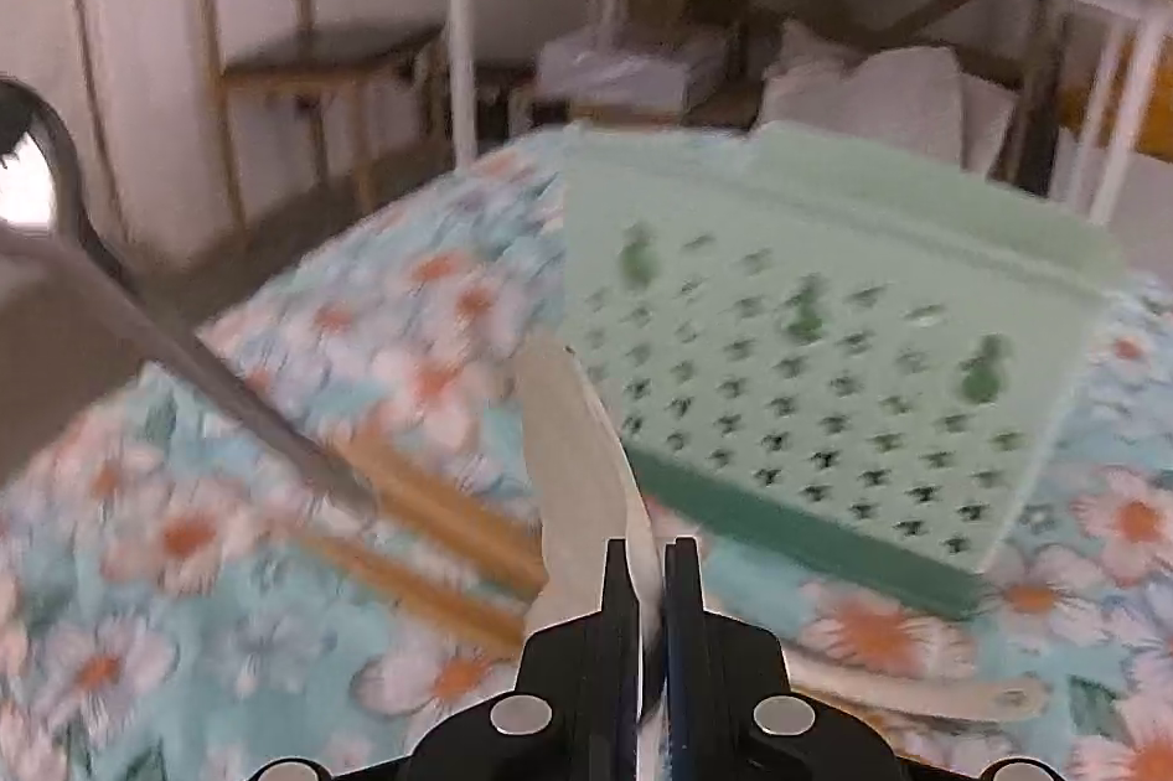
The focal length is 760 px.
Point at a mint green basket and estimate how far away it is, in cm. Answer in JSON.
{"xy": [831, 345], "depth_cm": 22.9}
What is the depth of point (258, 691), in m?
0.207
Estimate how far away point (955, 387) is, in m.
0.216
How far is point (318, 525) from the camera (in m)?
0.265
